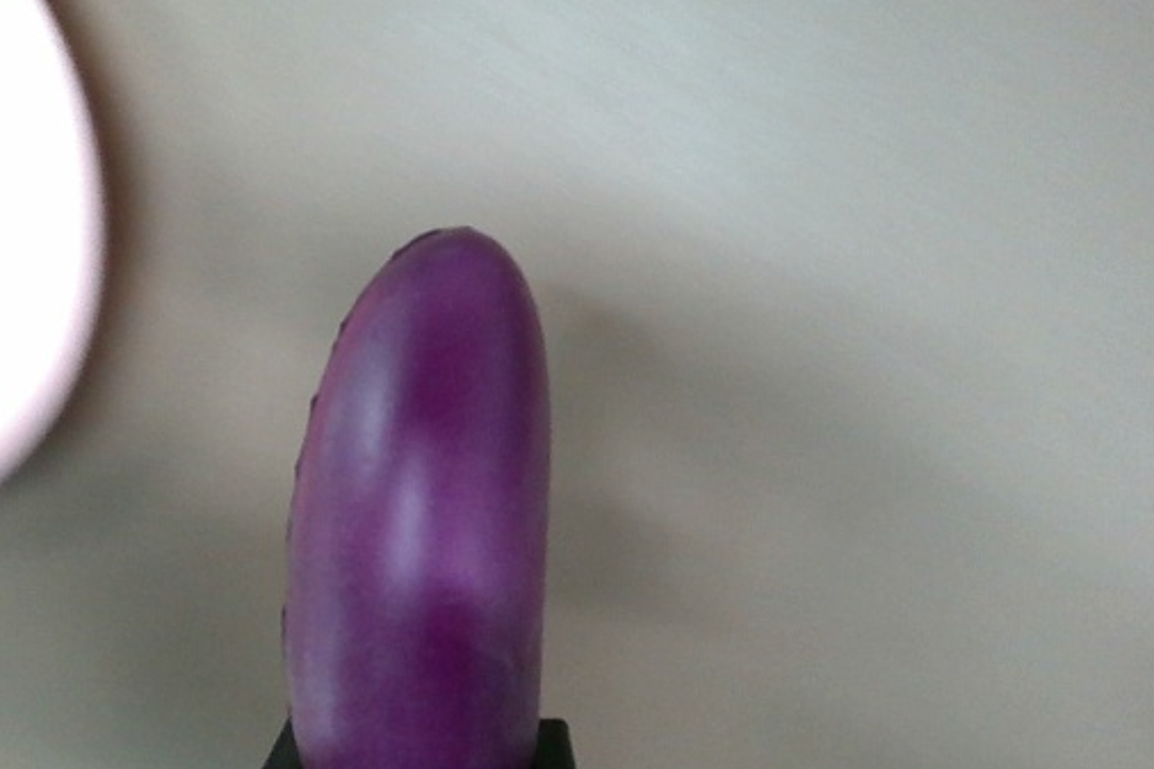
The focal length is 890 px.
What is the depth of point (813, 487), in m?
0.241
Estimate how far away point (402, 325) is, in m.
0.125
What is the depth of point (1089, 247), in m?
0.215
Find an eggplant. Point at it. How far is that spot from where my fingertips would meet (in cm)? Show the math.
Where the fingertips would meet: pixel (426, 766), depth: about 16.4 cm
Eggplant: pixel (420, 496), depth: about 11.7 cm
Forward = object depth - fingertip depth = 11.7 - 16.4 = -4.7 cm
Right of the fingertips: about 0.2 cm
Down from the fingertips: about -5.4 cm
Straight-line distance = sqrt(forward^2 + right^2 + down^2) = sqrt((-4.7)^2 + 0.2^2 + (-5.4)^2) = 7.2 cm
